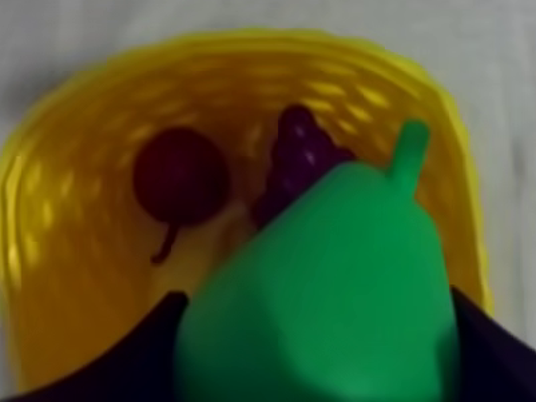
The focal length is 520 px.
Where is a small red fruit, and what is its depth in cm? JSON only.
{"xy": [181, 174], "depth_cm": 26.6}
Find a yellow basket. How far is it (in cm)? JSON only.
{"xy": [23, 234], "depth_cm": 21.0}
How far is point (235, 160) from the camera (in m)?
0.28
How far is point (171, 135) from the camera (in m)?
0.27
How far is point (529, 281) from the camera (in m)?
0.30
